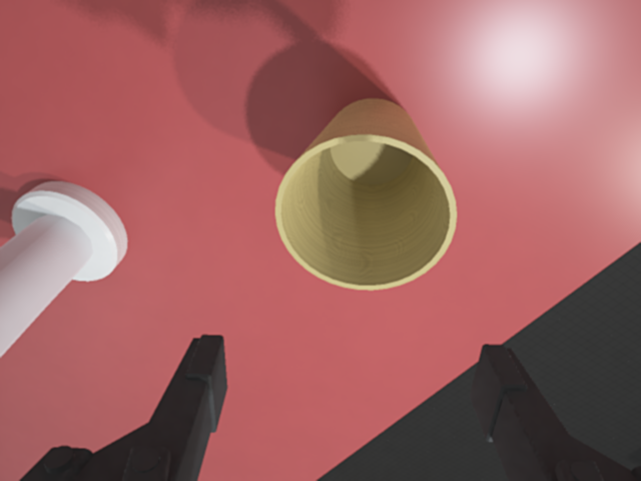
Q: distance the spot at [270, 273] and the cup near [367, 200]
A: About 12.2 cm
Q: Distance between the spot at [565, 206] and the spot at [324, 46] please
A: About 19.8 cm
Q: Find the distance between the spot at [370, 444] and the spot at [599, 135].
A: About 211.7 cm
